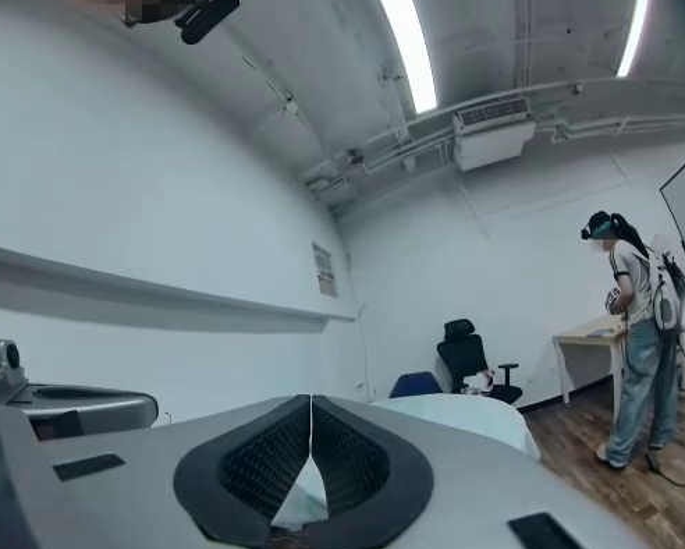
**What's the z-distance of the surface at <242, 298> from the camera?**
From the lens, the surface at <242, 298> is about 1.03m away.

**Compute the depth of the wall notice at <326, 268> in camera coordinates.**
The wall notice at <326, 268> is at a depth of 2.18m.

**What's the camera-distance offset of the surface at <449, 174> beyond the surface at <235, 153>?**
Relative to the camera, the surface at <449, 174> is deeper than the surface at <235, 153> by 1.17m.

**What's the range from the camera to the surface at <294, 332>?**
The estimated depth of the surface at <294, 332> from the camera is 1.58m.

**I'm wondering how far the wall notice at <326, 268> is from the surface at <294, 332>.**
The actual distance between the surface at <294, 332> and the wall notice at <326, 268> is close to 0.82m.

